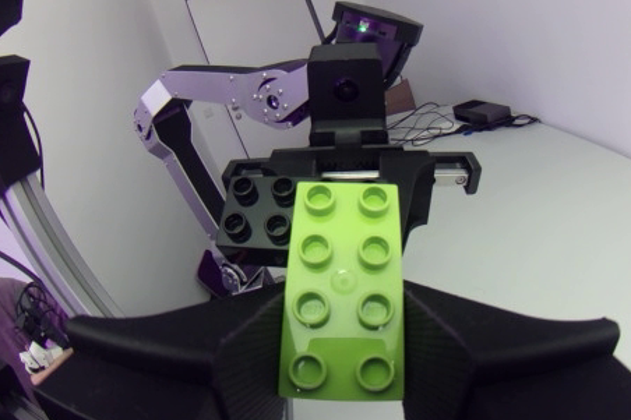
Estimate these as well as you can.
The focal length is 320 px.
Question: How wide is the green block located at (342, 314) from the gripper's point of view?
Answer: about 0.034 m

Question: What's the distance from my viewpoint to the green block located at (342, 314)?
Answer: about 0.087 m

